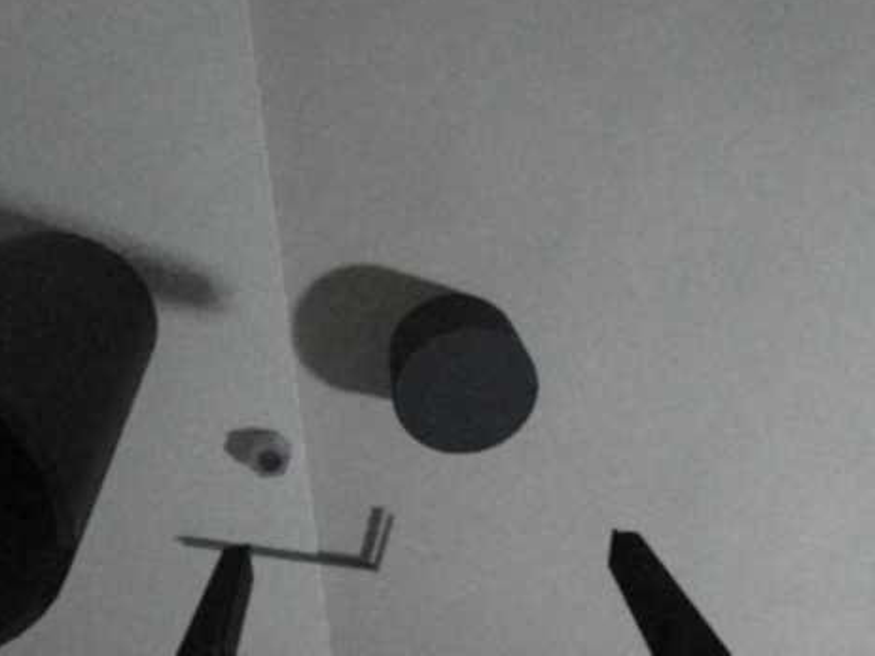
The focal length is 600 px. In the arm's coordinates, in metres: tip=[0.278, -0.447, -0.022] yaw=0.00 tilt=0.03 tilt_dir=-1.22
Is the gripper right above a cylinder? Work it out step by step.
Cylinder: at (461, 374)
Going straight down, the gripper lands at: (412, 417)
Error right in the image ≈ 0.014 m
Error up in the image ≈ 0.013 m
Image right, in the arm's axes = (cos(yaw), sin(yaw)) = (cos(0.00), sin(0.00)) = (1.000, 0.000)
Image up, in the arm's axes = (-sin(yaw), cos(yaw)) = (0.000, 1.000)
Move = error right × image right + error up × image up = 0.014 × (1.000, 0.000) + 0.013 × (0.000, 1.000) = (0.014, 0.013) m
Target = tip + move = (0.278, -0.447) + (0.014, 0.013) = (0.292, -0.434) m
Distance to move = √(0.014² + 0.013²) = 0.019 m
Lined up (within 0.02 m)? 0.019 < 0.02, so yes
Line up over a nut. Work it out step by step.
Nut: at (269, 465)
Going straight down, the gripper lands at: (412, 417)
Error right in the image ≈ -0.046 m
Error up in the image ≈ -0.029 m
Image right, in the arm's axes = (cos(yaw), sin(yaw)) = (cos(0.00), sin(0.00)) = (1.000, 0.000)
Image up, in the arm's axes = (-sin(yaw), cos(yaw)) = (0.000, 1.000)
Move = error right × image right + error up × image up = -0.046 × (1.000, 0.000) + (-0.029) × (0.000, 1.000) = (-0.046, -0.029) m
Target = tip + move = (0.278, -0.447) + (-0.046, -0.029) = (0.232, -0.476) m
Distance to move = √((-0.046)² + (-0.029)²) = 0.054 m
Lined up already (within 0.02 m)? 0.054 ≥ 0.02, so no
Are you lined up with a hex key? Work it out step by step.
Hex key: at (307, 556)
Going straight down, the gripper lands at: (412, 417)
Error right in the image ≈ -0.037 m
Error up in the image ≈ -0.071 m
Image right, in the arm's axes = (cos(yaw), sin(yaw)) = (cos(0.00), sin(0.00)) = (1.000, 0.000)
Image up, in the arm's axes = (-sin(yaw), cos(yaw)) = (0.000, 1.000)
Move = error right × image right + error up × image up = -0.037 × (1.000, 0.000) + (-0.071) × (0.000, 1.000) = (-0.037, -0.071) m
Target = tip + move = (0.278, -0.447) + (-0.037, -0.071) = (0.241, -0.518) m
Distance to move = √((-0.037)² + (-0.071)²) = 0.080 m
Lined up (within 0.02 m)? 0.080 ≥ 0.02, so no
